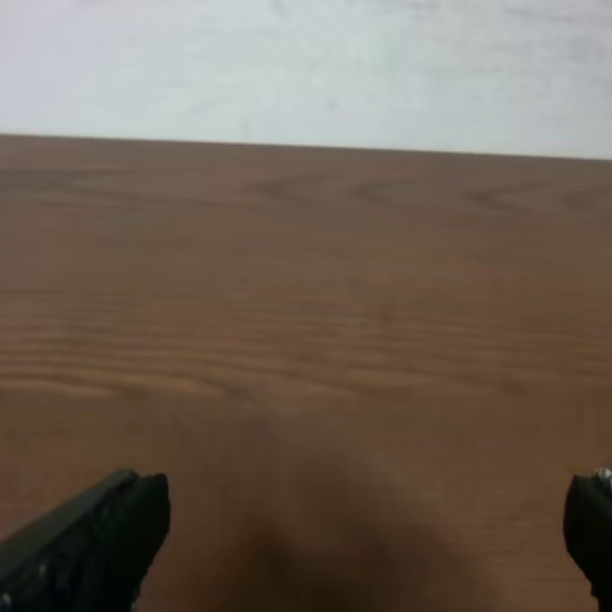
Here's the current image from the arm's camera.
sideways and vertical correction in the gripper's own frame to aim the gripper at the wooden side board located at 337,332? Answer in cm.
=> left: 2.0 cm / down: 9.9 cm
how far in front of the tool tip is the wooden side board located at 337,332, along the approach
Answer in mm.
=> 241 mm
